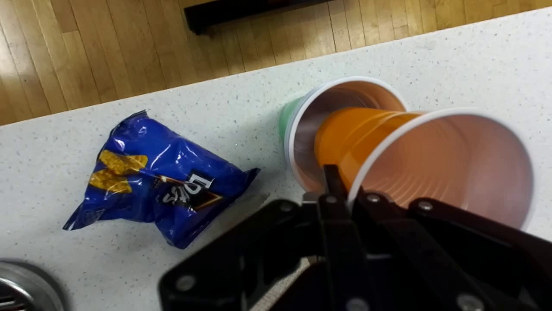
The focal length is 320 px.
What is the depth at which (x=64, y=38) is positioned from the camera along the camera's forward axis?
1.099 metres

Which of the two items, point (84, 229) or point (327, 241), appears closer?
point (327, 241)

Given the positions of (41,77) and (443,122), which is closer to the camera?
(443,122)

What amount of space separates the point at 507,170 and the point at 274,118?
0.217 meters

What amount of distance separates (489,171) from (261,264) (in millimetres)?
132

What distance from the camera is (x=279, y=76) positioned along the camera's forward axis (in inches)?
12.85

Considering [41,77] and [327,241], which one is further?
[41,77]

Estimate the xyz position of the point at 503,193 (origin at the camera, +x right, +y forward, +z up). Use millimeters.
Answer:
(115, 161, -19)

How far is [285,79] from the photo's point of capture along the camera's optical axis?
32.8cm

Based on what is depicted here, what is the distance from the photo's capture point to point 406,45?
338mm

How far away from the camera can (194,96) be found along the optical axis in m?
0.320

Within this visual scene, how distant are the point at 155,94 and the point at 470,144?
0.274 meters

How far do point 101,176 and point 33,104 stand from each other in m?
1.158

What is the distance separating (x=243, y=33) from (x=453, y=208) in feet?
3.780

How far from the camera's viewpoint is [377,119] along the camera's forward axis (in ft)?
0.539

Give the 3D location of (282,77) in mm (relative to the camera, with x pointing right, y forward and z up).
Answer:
(5, 327, 81)

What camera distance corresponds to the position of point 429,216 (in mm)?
114

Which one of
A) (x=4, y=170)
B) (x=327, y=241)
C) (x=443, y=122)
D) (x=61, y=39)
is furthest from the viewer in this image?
(x=61, y=39)

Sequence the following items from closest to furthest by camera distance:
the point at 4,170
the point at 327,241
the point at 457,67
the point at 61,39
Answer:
the point at 327,241, the point at 4,170, the point at 457,67, the point at 61,39

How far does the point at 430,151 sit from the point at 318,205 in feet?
0.343

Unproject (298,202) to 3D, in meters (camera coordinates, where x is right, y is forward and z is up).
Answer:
(0.023, 0.353, -0.053)

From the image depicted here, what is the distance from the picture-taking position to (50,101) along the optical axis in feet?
3.741

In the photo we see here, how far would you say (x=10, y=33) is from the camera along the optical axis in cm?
107.7
